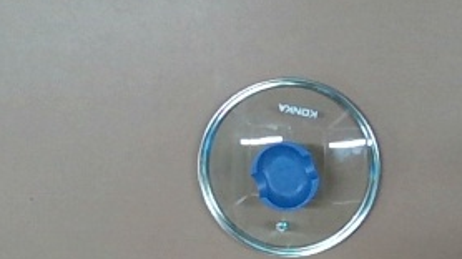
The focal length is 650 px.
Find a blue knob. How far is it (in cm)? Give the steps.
Location: (285, 173)
Opposite edges: (274, 145), (296, 207)
Size in the image = sqrt((296 - 274)^2 + (207 - 145)^2) = 66 px
True size: about 5.9 cm
Depth = focal length * true size / size in the image = 650 * 5.9 / 66 = 58.1 cm
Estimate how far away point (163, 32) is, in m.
0.607
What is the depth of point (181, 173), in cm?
63.2
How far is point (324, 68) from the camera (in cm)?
60.1
